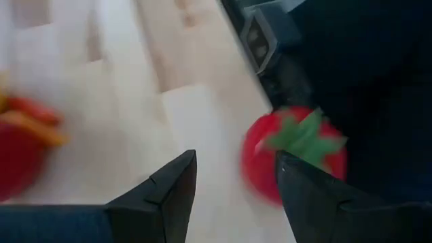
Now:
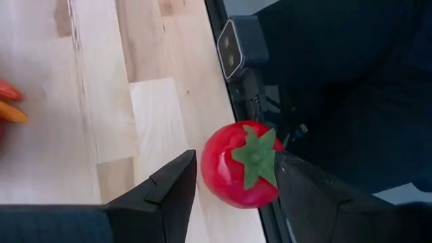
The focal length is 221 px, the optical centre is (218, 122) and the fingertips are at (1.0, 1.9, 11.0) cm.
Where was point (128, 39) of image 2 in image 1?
[155, 53]
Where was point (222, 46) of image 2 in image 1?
[249, 41]
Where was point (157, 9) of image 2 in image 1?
[180, 22]
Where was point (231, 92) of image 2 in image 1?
[266, 86]
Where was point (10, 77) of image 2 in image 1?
[48, 103]
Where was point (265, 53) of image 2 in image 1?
[298, 34]
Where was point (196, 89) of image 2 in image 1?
[227, 90]
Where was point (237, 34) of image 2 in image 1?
[266, 20]
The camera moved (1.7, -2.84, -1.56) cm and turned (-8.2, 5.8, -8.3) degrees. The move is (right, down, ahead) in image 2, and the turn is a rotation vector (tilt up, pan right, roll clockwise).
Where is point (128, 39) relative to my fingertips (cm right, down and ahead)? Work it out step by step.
In image 1: (155, 53)
Lens distortion: small
With the camera's turn undone = (155, 53) rotated by (8.2, -5.8, 8.3) degrees = (140, 2)
Parallax in y = 2 - 39 = -37 px
Pixels from centre = 2 - 122 = -120 px
Depth = (focal length * move down - pixels from centre * move ahead) / parallax = (221 * (-2.84) - (-120) * (-1.56)) / (-37) = (-627.64 - 187.2) / (-37) = -814.84 / (-37) = 22.0 cm
Right of the camera = (x - centre x) * depth / focal length = (128 - 218) * 22.0 / 221 = -9.0 cm
Down from the camera = (y - centre y) * depth / focal length = (39 - 122) * 22.0 / 221 = -8.3 cm
Offset = (right, down, depth) - fingertips = (-9.0, -8.3, 22.0) - (1.0, 1.9, 11.0) = (-10.0, -10.2, 11.0) cm
Between the fingers? no
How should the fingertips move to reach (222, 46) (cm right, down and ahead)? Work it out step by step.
In image 1: (249, 41)
Lens distortion: small
With the camera's turn undone = (249, 41) rotated by (8.2, -5.8, 8.3) degrees = (242, 8)
Parallax in y = 8 - 46 = -38 px
Pixels from centre = 8 - 122 = -114 px
Depth = (focal length * move down - pixels from centre * move ahead) / parallax = (221 * (-2.84) - (-114) * (-1.56)) / (-38) = (-627.64 - 177.84) / (-38) = -805.48 / (-38) = 21.2 cm
Right of the camera = (x - centre x) * depth / focal length = (222 - 218) * 21.2 / 221 = 0.4 cm
Down from the camera = (y - centre y) * depth / focal length = (46 - 122) * 21.2 / 221 = -7.3 cm
Offset = (right, down, depth) - fingertips = (0.4, -7.3, 21.2) - (1.0, 1.9, 11.0) = (-0.6, -9.2, 10.2) cm
Between the fingers? no
